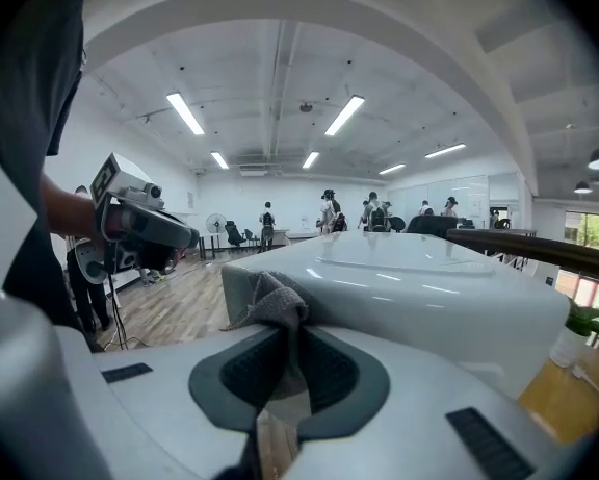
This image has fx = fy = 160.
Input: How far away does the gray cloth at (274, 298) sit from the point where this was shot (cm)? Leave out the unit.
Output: 10
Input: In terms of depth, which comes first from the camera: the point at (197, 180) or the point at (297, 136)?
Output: point at (297, 136)
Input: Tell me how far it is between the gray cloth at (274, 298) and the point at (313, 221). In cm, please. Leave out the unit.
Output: 585
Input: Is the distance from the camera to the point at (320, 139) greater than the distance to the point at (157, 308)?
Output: yes
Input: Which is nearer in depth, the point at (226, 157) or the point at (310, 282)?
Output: point at (310, 282)
